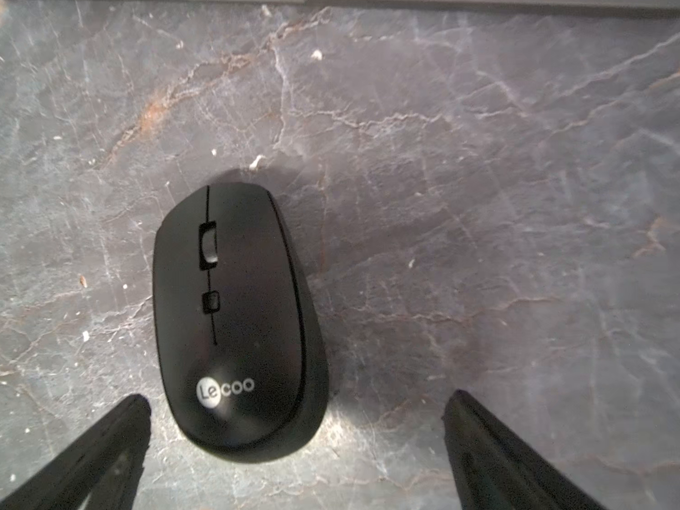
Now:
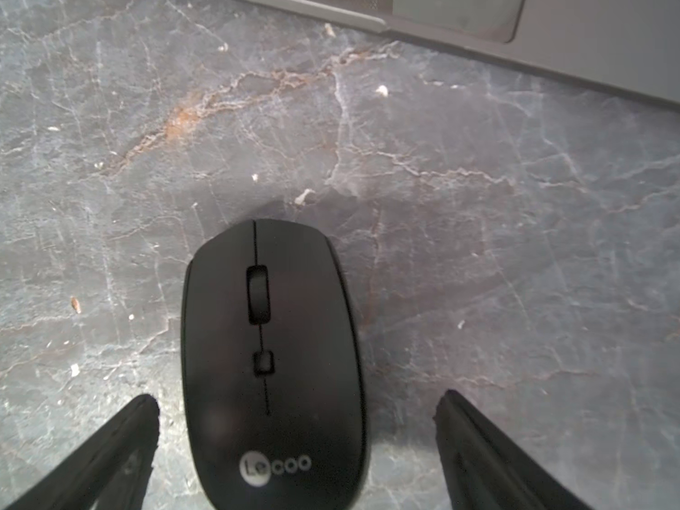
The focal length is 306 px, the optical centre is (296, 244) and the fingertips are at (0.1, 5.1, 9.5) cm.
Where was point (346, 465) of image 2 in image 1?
[288, 385]
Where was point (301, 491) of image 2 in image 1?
[247, 409]
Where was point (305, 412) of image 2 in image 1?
[247, 341]
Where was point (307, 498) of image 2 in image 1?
[253, 416]
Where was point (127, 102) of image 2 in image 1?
[109, 105]
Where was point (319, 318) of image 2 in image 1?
[257, 259]
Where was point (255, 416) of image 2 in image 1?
[205, 347]
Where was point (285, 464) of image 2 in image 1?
[232, 387]
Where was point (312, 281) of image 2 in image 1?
[252, 229]
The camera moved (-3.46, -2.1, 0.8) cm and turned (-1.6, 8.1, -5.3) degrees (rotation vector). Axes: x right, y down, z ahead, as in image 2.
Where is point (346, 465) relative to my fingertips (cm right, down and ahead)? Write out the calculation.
In image 1: (288, 385)
Lens distortion: small
Corrected for the turn = (288, 385) rotated by (1.6, -8.1, 5.3) degrees = (232, 374)
Disparity in x = 232 - 346 = -114 px
Pixels from centre = 232 - 296 = -64 px
Depth = (focal length * move right - pixels from centre * move ahead) / disparity = (306 * (-3.46) - (-64) * 0.8) / (-114) = (-1058.76 - (-51.2)) / (-114) = -1007.56 / (-114) = 8.8 cm
Right of the camera: about 1.5 cm
Down from the camera: about 6.0 cm
Offset = (right, down, depth) - fingertips = (1.5, 6.0, 8.8) - (0.1, 5.1, 9.5) = (1.4, 0.9, -0.7) cm
Would the fingertips close on that exact spot? yes
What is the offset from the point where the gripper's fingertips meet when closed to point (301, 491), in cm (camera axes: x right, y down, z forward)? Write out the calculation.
In image 1: (247, 409)
Lens distortion: small
Corrected for the turn = (247, 409) rotated by (1.6, -8.1, 5.3) degrees = (187, 397)
Disparity in x = 187 - 301 = -114 px
Pixels from centre = 187 - 296 = -109 px
Depth = (focal length * move right - pixels from centre * move ahead) / disparity = (306 * (-3.46) - (-109) * 0.8) / (-114) = (-1058.76 - (-87.2)) / (-114) = -971.56 / (-114) = 8.5 cm
Right of the camera: about 0.2 cm
Down from the camera: about 6.4 cm
Offset = (right, down, depth) - fingertips = (0.2, 6.4, 8.5) - (0.1, 5.1, 9.5) = (0.1, 1.3, -1.0) cm
Would the fingertips close on that exact spot? yes
